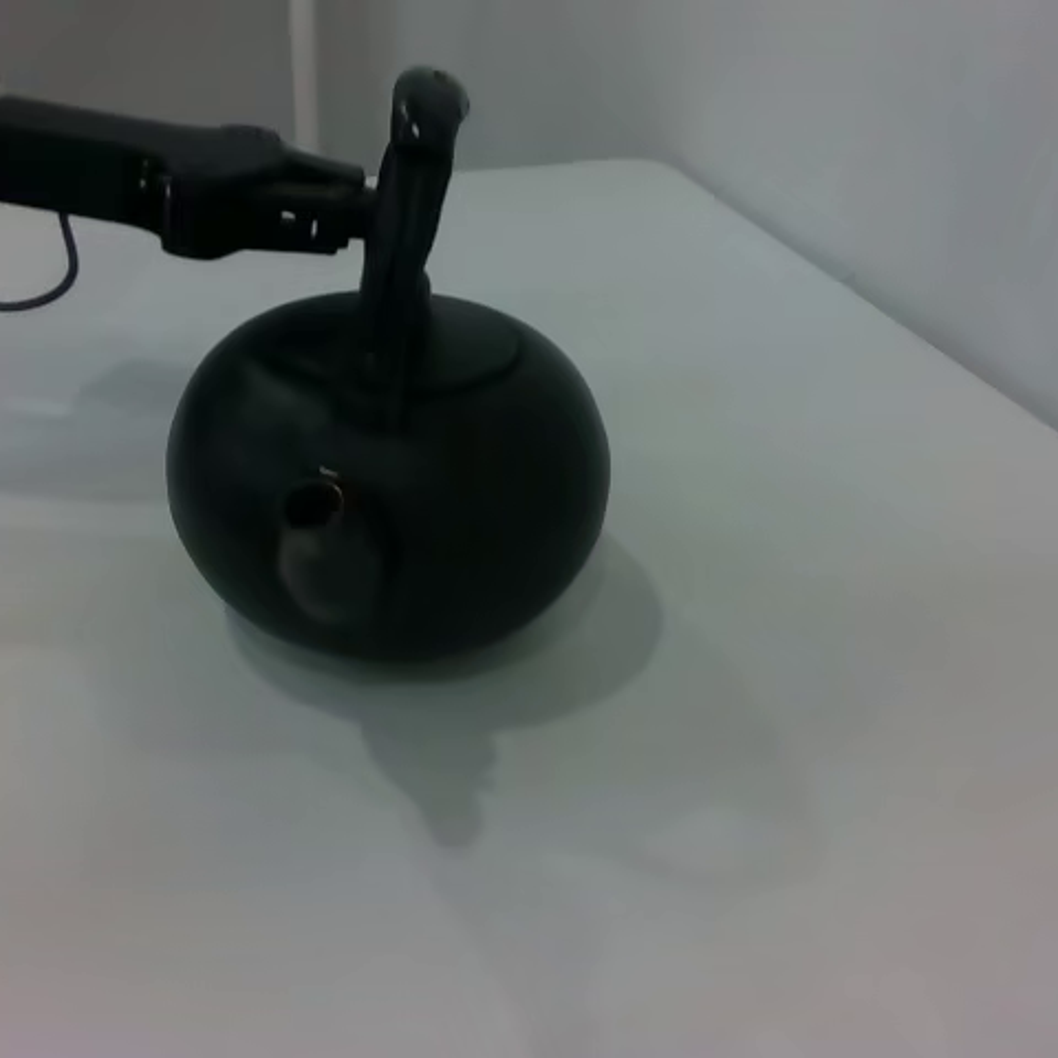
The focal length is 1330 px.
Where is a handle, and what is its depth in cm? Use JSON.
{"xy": [411, 199], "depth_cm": 30.8}
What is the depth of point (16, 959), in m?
0.293
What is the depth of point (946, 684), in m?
0.374
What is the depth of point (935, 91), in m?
0.543
